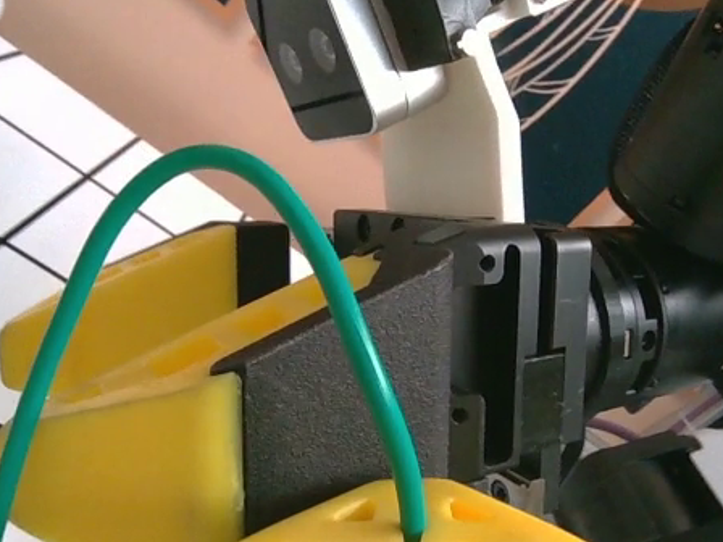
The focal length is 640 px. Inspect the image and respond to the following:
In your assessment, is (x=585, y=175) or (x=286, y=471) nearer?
(x=286, y=471)

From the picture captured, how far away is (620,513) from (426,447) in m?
0.250

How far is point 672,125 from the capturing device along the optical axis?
6.35 inches

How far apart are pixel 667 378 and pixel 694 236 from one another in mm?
42

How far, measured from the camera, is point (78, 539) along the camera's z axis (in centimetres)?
9.1

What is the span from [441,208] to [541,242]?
41 millimetres

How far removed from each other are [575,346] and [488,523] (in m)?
0.055

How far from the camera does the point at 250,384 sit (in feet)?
0.271

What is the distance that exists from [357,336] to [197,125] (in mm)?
528

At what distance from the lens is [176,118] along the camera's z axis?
0.559 metres

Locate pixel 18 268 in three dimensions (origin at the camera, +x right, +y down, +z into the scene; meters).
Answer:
(-0.175, -0.001, 0.336)

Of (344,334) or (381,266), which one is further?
(381,266)

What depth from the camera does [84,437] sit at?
0.089 meters

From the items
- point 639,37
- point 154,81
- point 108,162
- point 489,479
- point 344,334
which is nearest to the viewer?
point 344,334

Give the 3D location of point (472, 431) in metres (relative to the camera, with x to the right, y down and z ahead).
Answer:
(0.020, 0.028, 0.111)

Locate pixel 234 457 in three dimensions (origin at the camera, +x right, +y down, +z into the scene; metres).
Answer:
(-0.016, 0.024, 0.083)

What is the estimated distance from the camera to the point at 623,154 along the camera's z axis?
18.0 cm

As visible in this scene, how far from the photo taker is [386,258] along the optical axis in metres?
0.107

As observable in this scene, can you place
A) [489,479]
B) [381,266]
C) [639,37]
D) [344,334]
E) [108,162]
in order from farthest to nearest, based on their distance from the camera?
[639,37], [108,162], [489,479], [381,266], [344,334]

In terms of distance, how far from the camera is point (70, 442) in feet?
0.295

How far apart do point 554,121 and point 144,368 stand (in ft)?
1.660

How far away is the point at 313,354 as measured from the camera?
0.087m

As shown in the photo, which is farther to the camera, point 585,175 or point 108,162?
point 585,175
